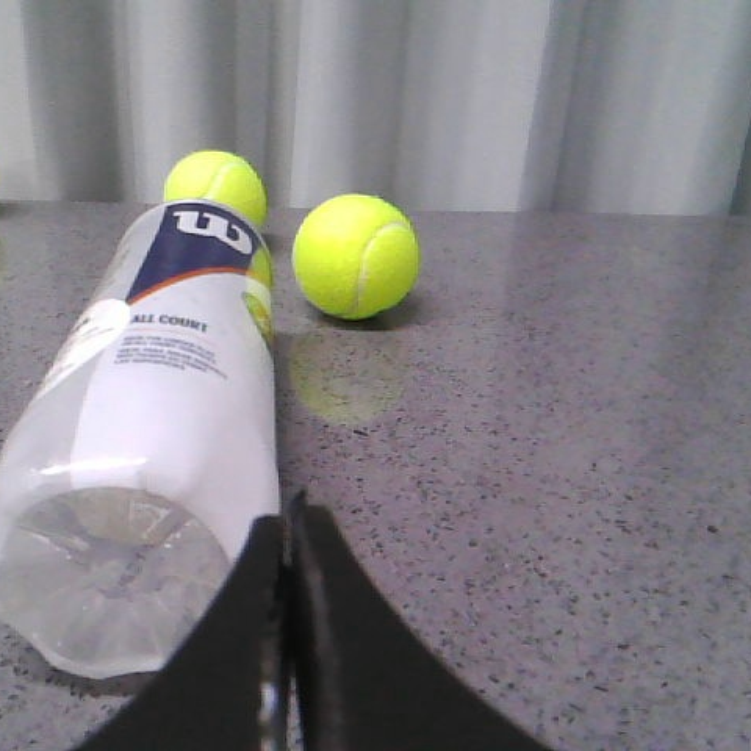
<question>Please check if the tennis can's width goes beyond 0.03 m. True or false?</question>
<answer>True</answer>
